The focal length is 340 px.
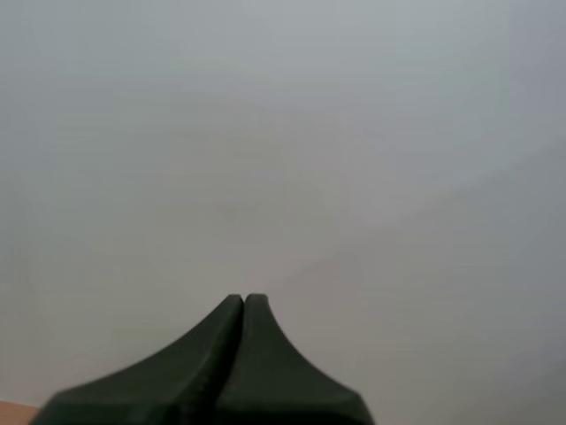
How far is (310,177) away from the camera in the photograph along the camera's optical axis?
1.070 feet

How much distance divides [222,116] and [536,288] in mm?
358

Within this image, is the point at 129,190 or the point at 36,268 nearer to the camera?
the point at 129,190

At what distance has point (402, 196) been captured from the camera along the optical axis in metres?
0.326

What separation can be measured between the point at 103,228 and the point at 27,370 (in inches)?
11.89

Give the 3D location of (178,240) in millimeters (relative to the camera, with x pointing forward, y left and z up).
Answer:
(360, 112, -26)

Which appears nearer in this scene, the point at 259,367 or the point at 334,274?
the point at 259,367

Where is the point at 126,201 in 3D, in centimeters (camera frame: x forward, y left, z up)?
(34.9, 16.2, 1.5)

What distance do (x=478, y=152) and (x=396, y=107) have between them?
8.5cm

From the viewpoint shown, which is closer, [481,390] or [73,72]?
[73,72]

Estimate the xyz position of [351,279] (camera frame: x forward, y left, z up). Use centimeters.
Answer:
(36.2, -7.0, -6.7)

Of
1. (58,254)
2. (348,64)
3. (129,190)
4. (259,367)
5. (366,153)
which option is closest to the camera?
(259,367)

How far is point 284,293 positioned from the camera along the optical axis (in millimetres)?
374

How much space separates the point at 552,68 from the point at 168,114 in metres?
0.329

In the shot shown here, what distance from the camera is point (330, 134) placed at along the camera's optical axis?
0.310 meters

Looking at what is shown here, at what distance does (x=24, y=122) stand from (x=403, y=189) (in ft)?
1.207

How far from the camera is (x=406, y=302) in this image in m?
0.368

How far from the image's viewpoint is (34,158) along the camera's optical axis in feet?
1.109

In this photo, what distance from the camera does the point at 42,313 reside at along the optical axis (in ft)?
1.414

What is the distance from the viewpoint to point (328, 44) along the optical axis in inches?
11.22

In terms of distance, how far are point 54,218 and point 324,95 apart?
1.009 feet

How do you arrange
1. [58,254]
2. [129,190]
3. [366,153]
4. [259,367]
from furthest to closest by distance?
[58,254], [129,190], [366,153], [259,367]

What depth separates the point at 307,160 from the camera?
32.1 cm
